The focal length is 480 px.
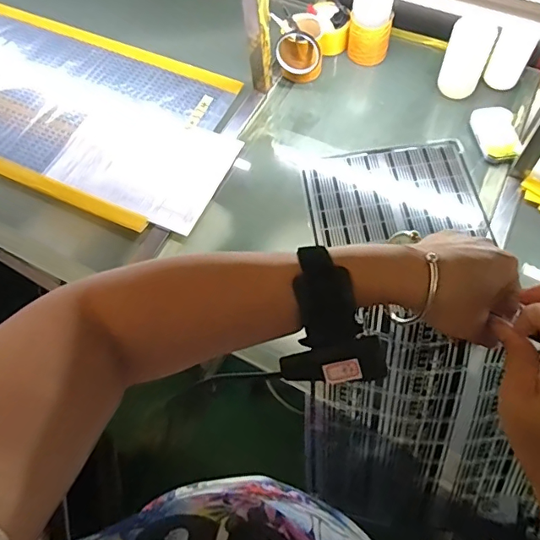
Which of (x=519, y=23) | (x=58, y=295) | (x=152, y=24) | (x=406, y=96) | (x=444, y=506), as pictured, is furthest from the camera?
(x=152, y=24)

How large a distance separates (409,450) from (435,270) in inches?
9.78

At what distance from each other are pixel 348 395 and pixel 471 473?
0.17 meters

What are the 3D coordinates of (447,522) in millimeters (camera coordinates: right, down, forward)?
(195, 268, 543)

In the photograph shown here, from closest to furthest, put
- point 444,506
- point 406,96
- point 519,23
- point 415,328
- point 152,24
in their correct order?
point 415,328, point 444,506, point 519,23, point 406,96, point 152,24

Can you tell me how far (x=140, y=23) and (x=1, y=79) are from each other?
24.46 inches

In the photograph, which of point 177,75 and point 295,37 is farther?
point 177,75

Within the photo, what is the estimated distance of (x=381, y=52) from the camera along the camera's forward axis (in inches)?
34.97

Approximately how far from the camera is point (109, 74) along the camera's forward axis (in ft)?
2.98

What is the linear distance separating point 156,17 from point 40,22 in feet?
1.64

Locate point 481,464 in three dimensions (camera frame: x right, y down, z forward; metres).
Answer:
(0.217, 0.193, 0.502)

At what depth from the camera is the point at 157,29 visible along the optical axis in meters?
1.41

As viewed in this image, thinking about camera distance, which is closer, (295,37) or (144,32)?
(295,37)

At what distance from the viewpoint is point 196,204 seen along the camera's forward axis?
789 millimetres

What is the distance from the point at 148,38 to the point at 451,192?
1.11 meters

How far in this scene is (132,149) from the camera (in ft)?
2.73

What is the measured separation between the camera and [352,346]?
1.046ft

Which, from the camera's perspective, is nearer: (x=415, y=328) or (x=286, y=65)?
(x=415, y=328)

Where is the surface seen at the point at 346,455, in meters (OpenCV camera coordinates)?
(0.083, 0.192, 0.528)

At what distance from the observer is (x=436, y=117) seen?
0.89m

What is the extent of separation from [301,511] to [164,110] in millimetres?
709

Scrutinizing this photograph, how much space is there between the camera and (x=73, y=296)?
0.961ft

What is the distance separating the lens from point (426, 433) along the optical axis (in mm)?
461
